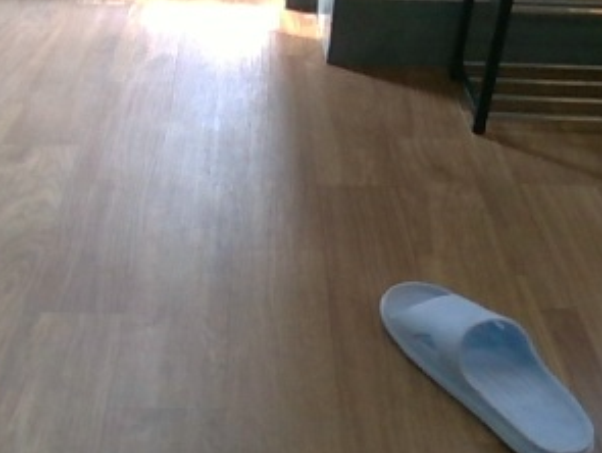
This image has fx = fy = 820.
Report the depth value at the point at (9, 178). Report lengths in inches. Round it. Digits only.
40
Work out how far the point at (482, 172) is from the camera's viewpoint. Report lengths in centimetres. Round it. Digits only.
111
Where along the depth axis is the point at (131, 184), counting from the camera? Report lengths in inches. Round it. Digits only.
41
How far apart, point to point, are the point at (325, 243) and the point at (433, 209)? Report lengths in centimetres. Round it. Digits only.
16
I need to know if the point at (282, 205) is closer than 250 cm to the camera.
yes
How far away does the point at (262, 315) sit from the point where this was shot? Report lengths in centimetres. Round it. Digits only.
84
